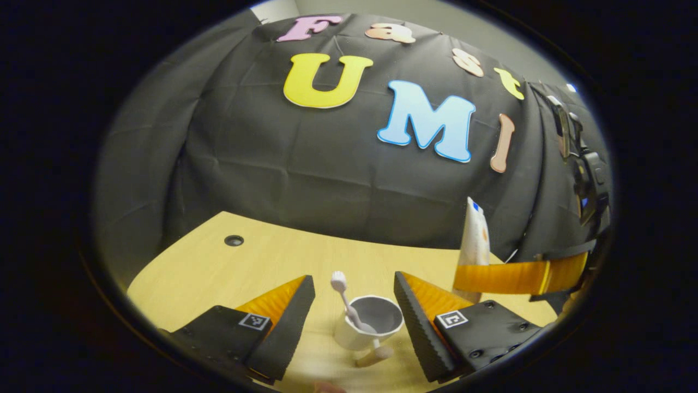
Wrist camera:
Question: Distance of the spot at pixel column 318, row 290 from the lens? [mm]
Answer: About 337 mm.

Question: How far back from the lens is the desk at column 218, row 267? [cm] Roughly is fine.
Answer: Maybe 30 cm.

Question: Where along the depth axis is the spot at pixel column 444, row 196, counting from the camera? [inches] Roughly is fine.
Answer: The spot at pixel column 444, row 196 sits about 25 in away.

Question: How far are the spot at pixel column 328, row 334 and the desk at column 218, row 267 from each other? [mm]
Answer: The distance is about 298 mm.

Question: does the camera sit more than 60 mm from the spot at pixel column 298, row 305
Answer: Yes

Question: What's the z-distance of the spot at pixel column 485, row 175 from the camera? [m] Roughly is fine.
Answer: Approximately 0.62 m.

